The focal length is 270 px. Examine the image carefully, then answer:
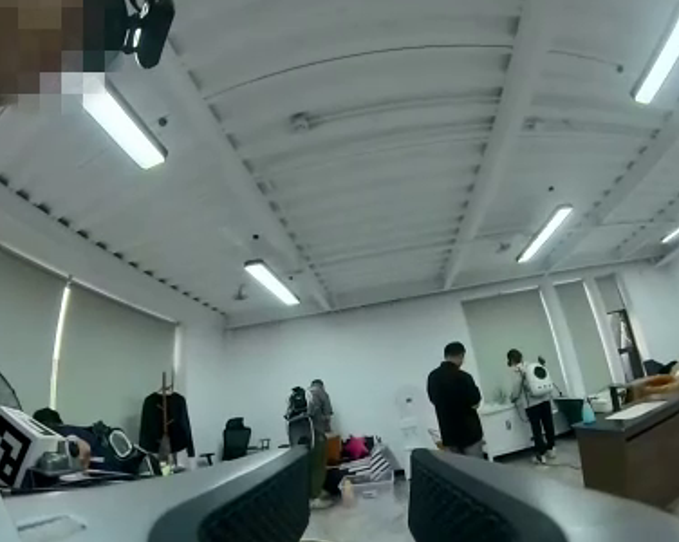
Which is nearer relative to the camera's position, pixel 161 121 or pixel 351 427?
pixel 161 121

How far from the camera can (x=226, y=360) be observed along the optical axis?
14.310 feet

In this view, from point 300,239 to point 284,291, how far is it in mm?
647

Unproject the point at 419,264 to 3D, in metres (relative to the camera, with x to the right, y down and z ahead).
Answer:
(1.110, -0.105, 3.710)

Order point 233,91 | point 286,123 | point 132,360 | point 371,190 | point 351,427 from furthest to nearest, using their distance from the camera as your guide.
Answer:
point 351,427 → point 132,360 → point 371,190 → point 286,123 → point 233,91

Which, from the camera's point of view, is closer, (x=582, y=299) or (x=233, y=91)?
(x=233, y=91)

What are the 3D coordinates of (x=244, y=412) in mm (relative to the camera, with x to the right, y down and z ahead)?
(-1571, 2229, 3915)

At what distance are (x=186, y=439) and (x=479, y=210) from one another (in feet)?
12.801

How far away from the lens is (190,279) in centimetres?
332.5

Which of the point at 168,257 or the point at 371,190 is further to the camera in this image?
the point at 168,257

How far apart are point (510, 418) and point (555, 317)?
202.8cm

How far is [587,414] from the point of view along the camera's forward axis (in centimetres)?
121.3

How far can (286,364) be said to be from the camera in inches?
164.70

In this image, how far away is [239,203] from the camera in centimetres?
230.9

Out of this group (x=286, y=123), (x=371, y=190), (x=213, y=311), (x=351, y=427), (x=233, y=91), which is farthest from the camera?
(x=213, y=311)

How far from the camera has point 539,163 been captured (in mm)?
2087

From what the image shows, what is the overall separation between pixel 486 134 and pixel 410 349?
3.095 metres

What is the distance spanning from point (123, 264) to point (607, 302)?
7417mm

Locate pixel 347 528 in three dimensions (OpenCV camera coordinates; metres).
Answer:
(0.032, 2.328, 1.828)

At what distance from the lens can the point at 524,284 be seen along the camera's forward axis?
4.099 meters

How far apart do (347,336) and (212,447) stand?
2.696m

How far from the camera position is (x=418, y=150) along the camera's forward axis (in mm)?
1998

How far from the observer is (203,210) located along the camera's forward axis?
2318mm
